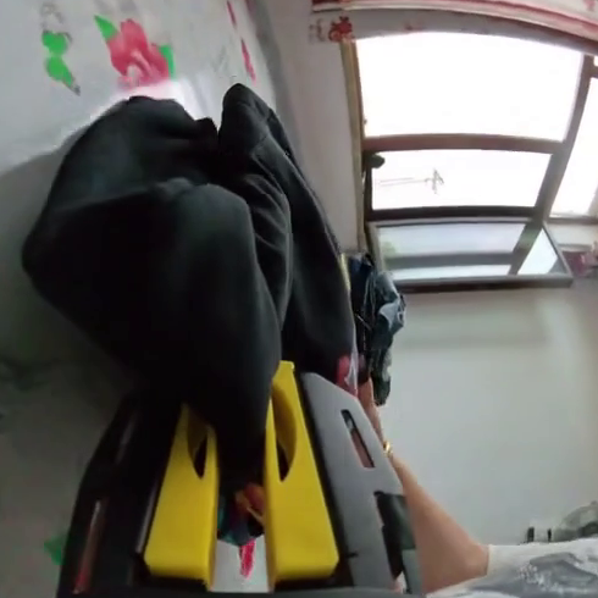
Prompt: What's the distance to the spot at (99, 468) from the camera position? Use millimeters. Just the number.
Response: 67

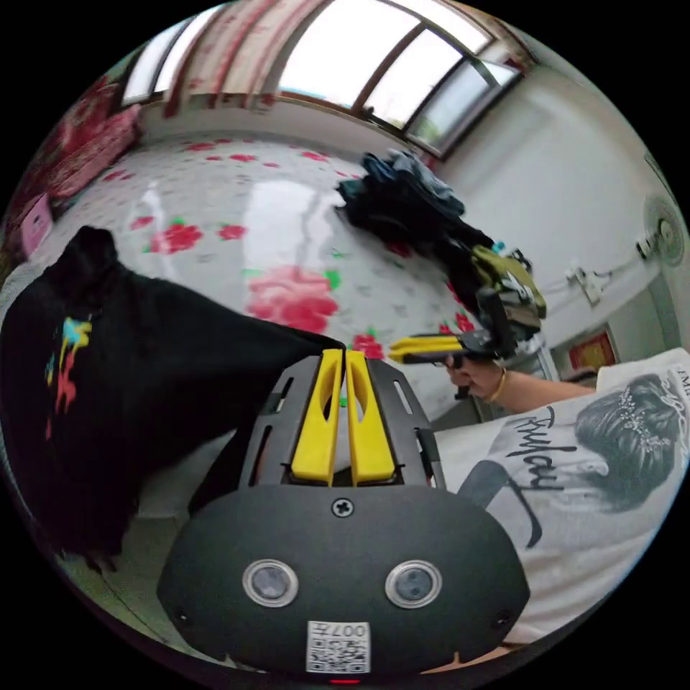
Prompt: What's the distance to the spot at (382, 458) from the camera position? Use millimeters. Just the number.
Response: 65

